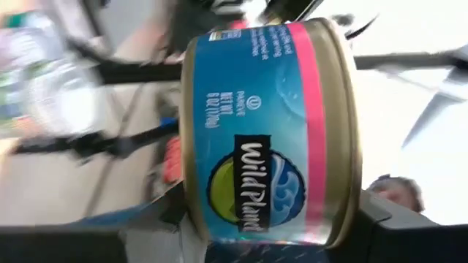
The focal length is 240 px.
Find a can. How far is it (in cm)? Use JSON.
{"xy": [272, 163], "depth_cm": 6.4}
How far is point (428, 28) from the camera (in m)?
2.074
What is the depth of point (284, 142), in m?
0.063
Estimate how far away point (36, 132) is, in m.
0.247
